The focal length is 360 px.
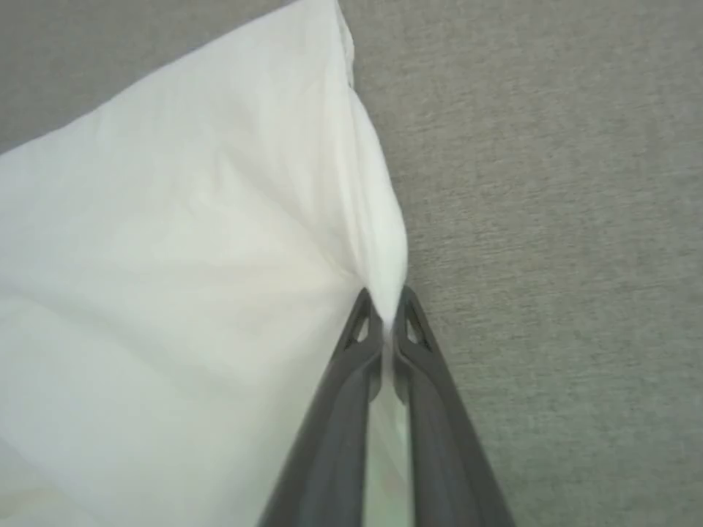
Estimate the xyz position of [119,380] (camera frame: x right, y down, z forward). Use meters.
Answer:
(-0.096, 0.049, 0.154)

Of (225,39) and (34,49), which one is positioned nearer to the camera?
(225,39)

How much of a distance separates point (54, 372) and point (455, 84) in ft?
0.670

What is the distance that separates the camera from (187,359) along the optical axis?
149 mm

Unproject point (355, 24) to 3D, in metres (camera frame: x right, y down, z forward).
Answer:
(0.002, -0.097, 0.144)

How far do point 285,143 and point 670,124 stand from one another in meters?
0.133

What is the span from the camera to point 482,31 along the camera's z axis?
0.425 feet

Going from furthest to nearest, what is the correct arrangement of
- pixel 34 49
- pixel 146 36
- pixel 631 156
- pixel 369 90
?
pixel 34 49 → pixel 146 36 → pixel 369 90 → pixel 631 156

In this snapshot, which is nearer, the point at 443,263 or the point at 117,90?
the point at 443,263

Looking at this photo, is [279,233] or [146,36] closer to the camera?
[279,233]

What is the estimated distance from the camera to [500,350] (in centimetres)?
11.8

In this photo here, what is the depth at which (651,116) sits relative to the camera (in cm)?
11.2

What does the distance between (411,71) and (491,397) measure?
0.400 feet

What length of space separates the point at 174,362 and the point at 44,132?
0.408 ft

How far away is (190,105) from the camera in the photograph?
6.05 inches

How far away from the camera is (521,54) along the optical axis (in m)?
0.125

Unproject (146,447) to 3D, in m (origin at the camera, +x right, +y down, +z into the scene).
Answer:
(-0.080, 0.072, 0.144)

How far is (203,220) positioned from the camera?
14.9cm

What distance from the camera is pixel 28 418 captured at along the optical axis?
15.6 cm

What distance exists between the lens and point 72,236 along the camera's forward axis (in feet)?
0.535

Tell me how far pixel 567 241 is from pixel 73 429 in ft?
0.668

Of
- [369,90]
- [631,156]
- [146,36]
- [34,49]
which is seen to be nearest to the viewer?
[631,156]
